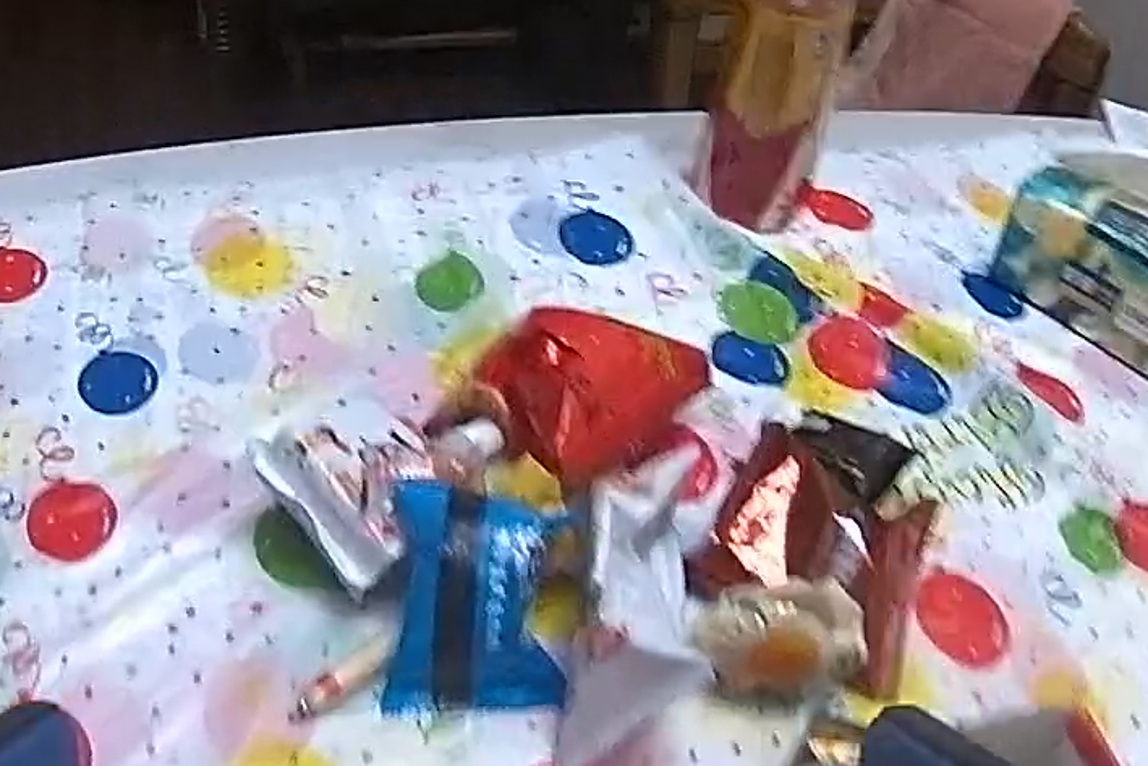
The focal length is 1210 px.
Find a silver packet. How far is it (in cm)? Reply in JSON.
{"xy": [342, 491], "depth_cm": 45.7}
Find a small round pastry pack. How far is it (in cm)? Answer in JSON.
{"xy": [779, 653], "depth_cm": 43.1}
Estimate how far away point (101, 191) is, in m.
0.66
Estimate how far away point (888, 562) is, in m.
0.46
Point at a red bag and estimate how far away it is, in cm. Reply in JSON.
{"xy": [593, 386], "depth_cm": 49.3}
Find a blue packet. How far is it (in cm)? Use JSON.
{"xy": [471, 612], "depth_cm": 42.8}
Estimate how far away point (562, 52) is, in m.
2.13
